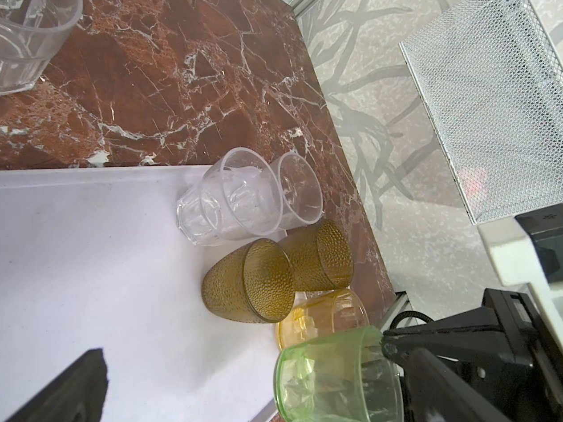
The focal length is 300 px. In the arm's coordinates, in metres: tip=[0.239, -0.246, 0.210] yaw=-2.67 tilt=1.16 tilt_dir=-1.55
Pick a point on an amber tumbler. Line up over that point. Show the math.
Amber tumbler: pixel (248, 286)
Spot straight below the gripper: (59, 375)
Error right in the picture ≈ 0.106 m
Error up in the picture ≈ 0.063 m
Picture right, in the arm's axes = (cos(yaw), sin(yaw)) = (cos(-2.67), sin(-2.67)) = (-0.891, -0.454)
Picture up, in the arm's axes = (-sin(yaw), cos(yaw)) = (0.454, -0.891)
Move = error right * picture right + error up * picture up = 0.106 * (-0.891, -0.454) + 0.063 * (0.454, -0.891) = (-0.066, -0.104) m
Target = tip + move = (0.239, -0.246) + (-0.066, -0.104) = (0.173, -0.350) m
Length of the move = sqrt((-0.066)^2 + (-0.104)^2) = 0.123 m
Lined up already (within 0.02 m)? 0.123 >= 0.02, so no
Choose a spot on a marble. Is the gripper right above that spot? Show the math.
Marble: pixel (179, 77)
Spot straight below the gripper: (59, 375)
Error right in the picture ≈ 0.049 m
Error up in the picture ≈ 0.322 m
Picture right, in the arm's axes = (cos(yaw), sin(yaw)) = (cos(-2.67), sin(-2.67)) = (-0.891, -0.454)
Picture up, in the arm's axes = (-sin(yaw), cos(yaw)) = (0.454, -0.891)
Move = error right * picture right + error up * picture up = 0.049 * (-0.891, -0.454) + 0.322 * (0.454, -0.891) = (0.103, -0.309) m
Target = tip + move = (0.239, -0.246) + (0.103, -0.309) = (0.342, -0.555) m
Length of the move = sqrt(0.103^2 + (-0.309)^2) = 0.326 m
Lined up (within 0.02 m)? 0.326 >= 0.02, so no
